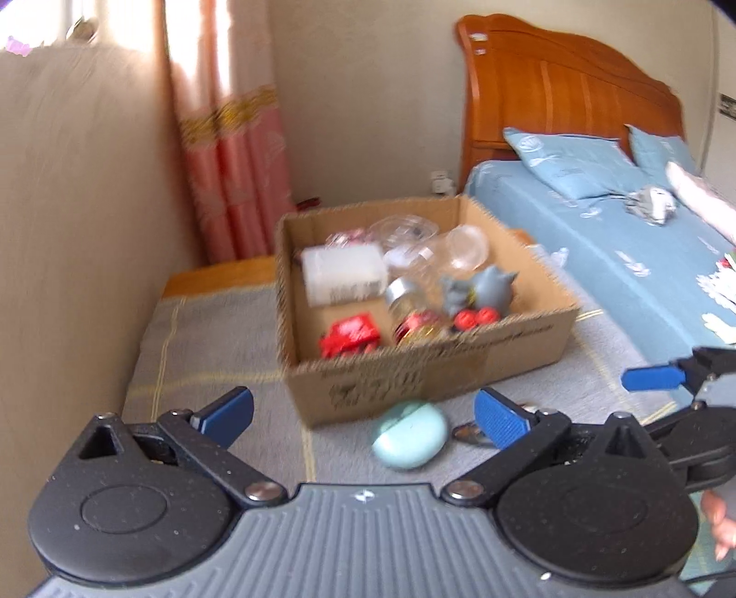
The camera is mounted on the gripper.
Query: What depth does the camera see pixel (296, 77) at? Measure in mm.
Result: Close to 1003 mm.
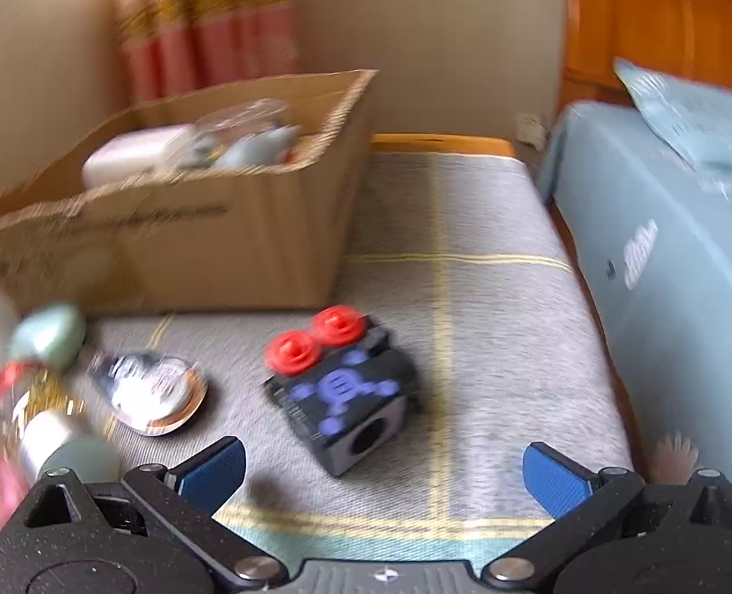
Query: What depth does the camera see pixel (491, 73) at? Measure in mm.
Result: Close to 1124 mm.
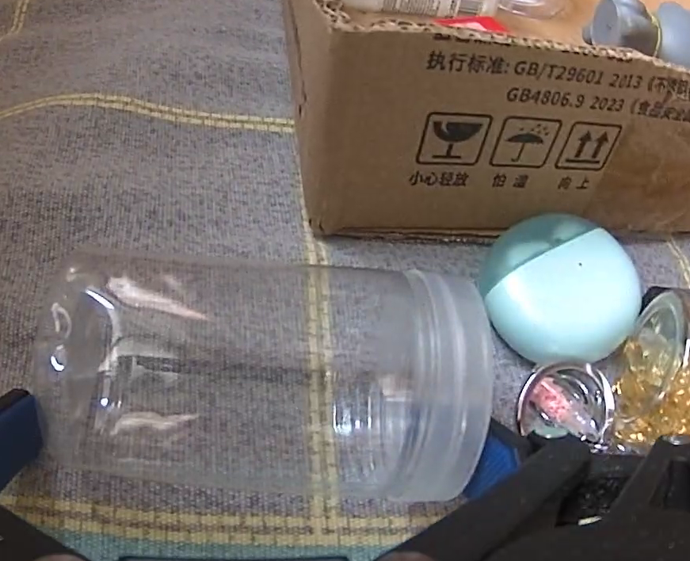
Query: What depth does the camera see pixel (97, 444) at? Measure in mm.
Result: Close to 118 mm.
